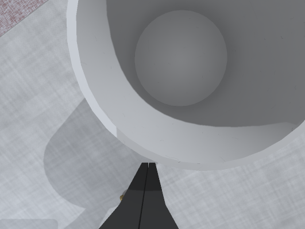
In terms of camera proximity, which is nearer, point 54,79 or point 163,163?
point 163,163

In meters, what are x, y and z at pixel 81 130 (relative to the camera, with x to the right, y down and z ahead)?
(-0.073, 0.016, 0.173)

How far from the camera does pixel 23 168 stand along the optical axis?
0.191 m

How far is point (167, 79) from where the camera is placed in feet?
0.487

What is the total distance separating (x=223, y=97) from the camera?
0.394ft

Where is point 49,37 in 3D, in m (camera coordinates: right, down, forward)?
(-0.094, -0.072, 0.151)

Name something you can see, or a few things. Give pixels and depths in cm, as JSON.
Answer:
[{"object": "mug", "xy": [207, 57], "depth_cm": 14.0}]

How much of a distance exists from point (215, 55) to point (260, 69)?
57 mm

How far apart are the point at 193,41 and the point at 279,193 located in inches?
7.45

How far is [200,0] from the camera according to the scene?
10.9cm

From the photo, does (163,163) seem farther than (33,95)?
No

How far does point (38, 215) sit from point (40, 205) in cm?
1.4

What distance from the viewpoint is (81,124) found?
0.171 meters

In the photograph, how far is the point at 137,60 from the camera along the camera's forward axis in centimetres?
14.6

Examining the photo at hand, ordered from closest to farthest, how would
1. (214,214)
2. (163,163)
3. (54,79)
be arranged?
(163,163) < (54,79) < (214,214)

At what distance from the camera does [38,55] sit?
15.6 cm

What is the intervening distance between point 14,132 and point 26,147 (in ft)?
0.062

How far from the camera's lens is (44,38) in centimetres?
15.1
